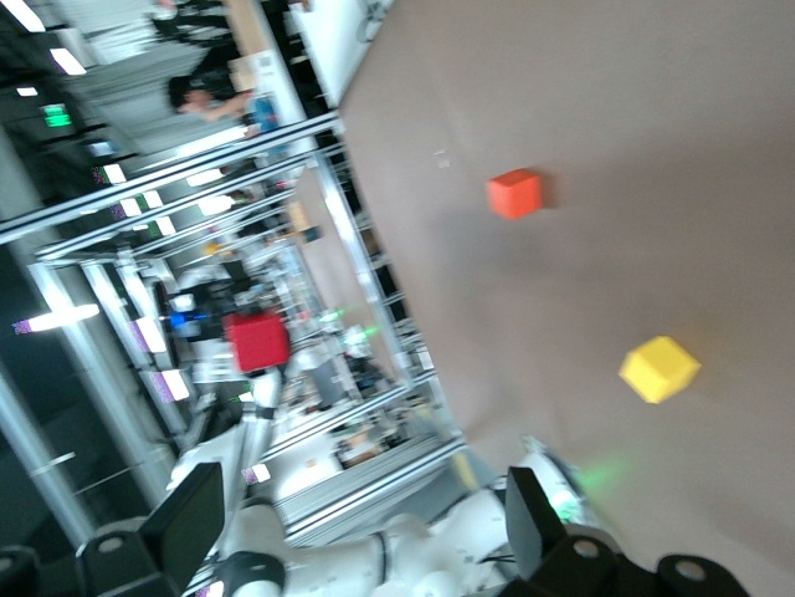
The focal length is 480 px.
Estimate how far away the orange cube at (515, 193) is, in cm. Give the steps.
True size: about 7.0 cm
Edge pixels: (490, 199), (540, 189)
Size in the image = sqrt((540 - 490)^2 + (199 - 189)^2) = 51 px
Distance from the camera = focal length * true size / size in the image = 480 * 7.0 / 51 = 65.9 cm
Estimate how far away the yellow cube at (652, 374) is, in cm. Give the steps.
True size: about 7.0 cm
Edge pixels: (637, 391), (680, 345)
Size in the image = sqrt((680 - 637)^2 + (391 - 345)^2) = 63 px
Distance from the camera = focal length * true size / size in the image = 480 * 7.0 / 63 = 53.3 cm
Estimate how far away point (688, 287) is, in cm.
50.2
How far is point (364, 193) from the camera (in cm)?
157.5
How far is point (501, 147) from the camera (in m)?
0.720
